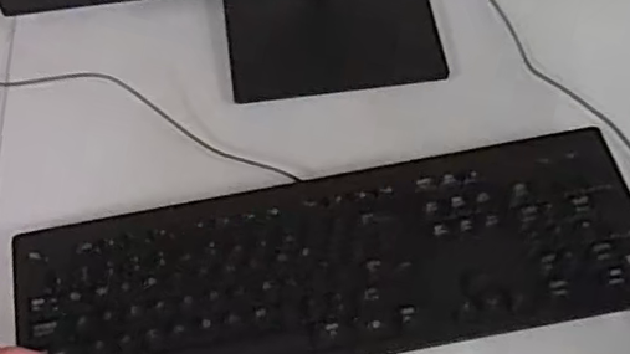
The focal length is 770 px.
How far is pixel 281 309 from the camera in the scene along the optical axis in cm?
50.2

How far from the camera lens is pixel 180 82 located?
64.2 centimetres

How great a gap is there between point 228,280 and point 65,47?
298mm

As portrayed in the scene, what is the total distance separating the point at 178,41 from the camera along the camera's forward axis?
0.68 m

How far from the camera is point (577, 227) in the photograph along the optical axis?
539 millimetres

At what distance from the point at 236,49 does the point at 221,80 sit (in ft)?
0.10

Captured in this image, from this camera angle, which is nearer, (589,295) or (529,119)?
(589,295)

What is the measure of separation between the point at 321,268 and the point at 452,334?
94mm

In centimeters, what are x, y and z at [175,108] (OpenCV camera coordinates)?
(-11.4, -5.6, 62.0)

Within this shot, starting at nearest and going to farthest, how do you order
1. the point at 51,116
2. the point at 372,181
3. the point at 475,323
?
the point at 475,323 → the point at 372,181 → the point at 51,116

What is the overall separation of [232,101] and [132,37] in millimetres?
129

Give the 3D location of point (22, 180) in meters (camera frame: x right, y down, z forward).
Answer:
(-0.225, 0.002, 0.572)

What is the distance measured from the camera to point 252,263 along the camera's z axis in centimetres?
51.4

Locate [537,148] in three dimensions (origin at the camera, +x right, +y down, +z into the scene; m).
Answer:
(0.159, -0.020, 0.578)

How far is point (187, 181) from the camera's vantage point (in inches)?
22.34

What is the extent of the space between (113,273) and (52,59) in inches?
9.84

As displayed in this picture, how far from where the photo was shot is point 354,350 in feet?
1.64

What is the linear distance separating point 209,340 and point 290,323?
0.05 m

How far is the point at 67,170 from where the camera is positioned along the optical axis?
581mm

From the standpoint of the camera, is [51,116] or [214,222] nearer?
[214,222]

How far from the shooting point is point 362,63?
651 millimetres

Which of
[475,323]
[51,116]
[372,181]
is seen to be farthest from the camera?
[51,116]
